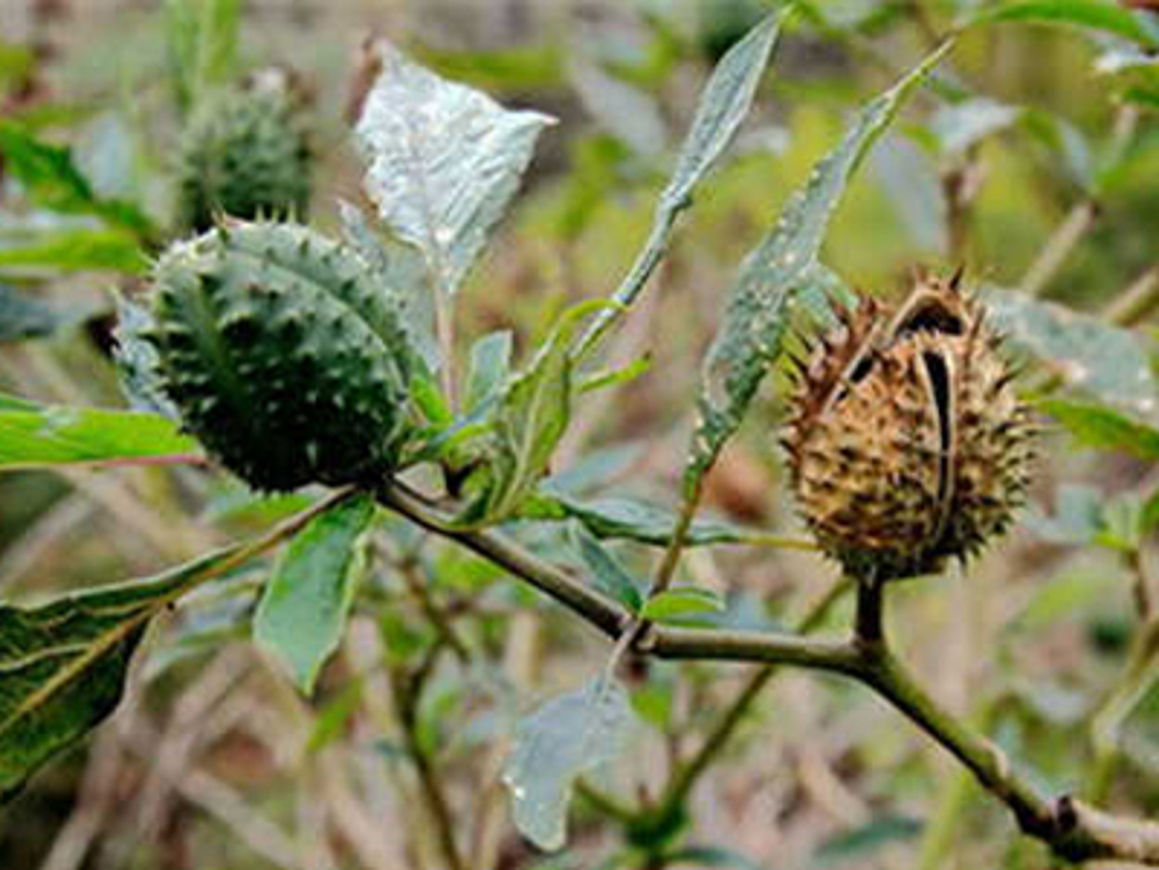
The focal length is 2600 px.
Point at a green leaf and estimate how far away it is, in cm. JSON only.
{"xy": [777, 282], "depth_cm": 30.6}
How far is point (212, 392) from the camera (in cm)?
30.3
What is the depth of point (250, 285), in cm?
30.1
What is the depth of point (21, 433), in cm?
30.2
